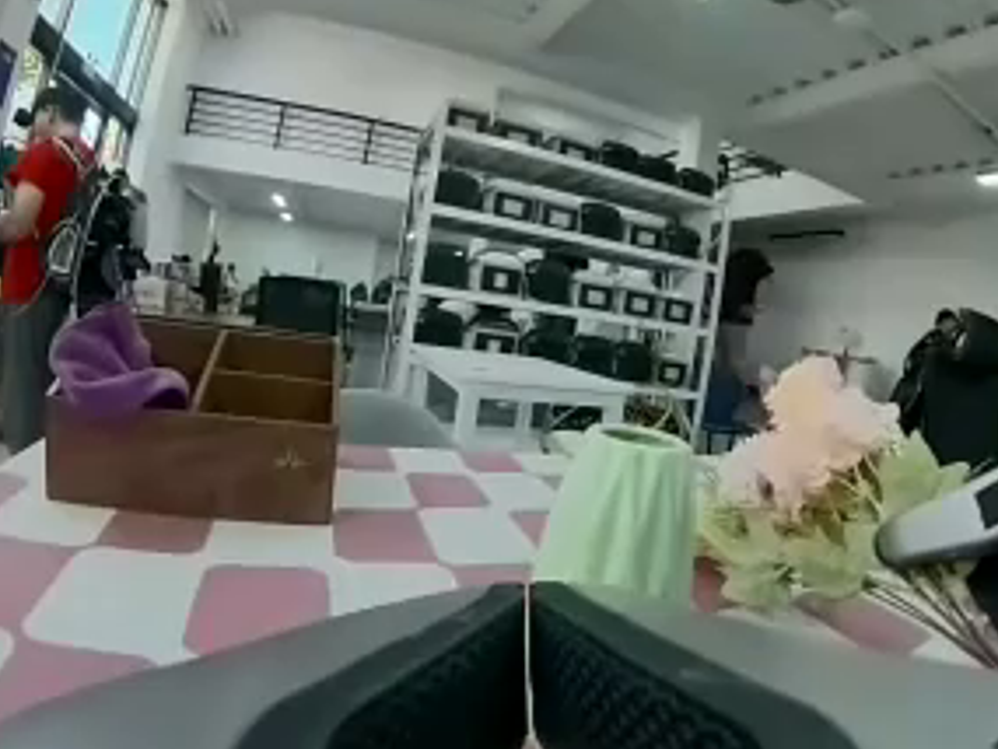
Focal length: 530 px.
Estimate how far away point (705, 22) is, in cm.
289.7
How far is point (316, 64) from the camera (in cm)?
473.7
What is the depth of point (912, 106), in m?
3.134
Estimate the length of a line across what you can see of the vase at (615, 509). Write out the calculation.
Physical span: about 4.7 cm
Edges: (554, 502), (693, 519)
Span in pixels = sqrt((693 - 554)^2 + (519 - 502)^2) = 140 px
